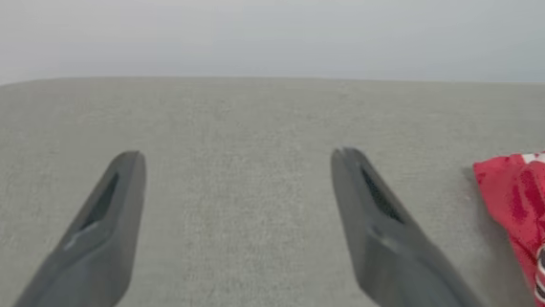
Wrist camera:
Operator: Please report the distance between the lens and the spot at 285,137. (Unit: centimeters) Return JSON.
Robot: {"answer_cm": 43.3}
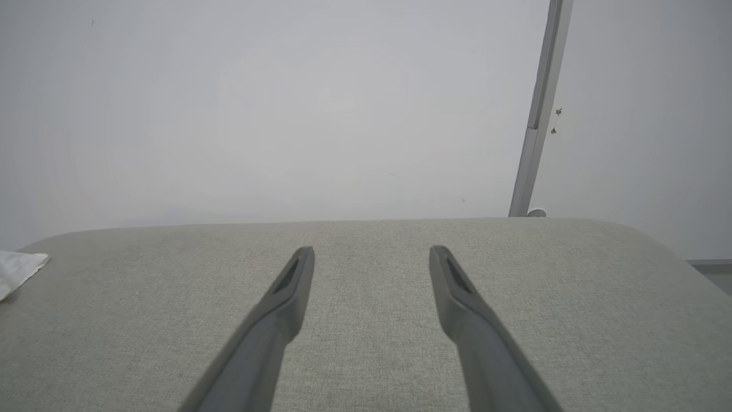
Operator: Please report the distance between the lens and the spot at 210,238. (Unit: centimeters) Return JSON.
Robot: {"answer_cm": 43.8}
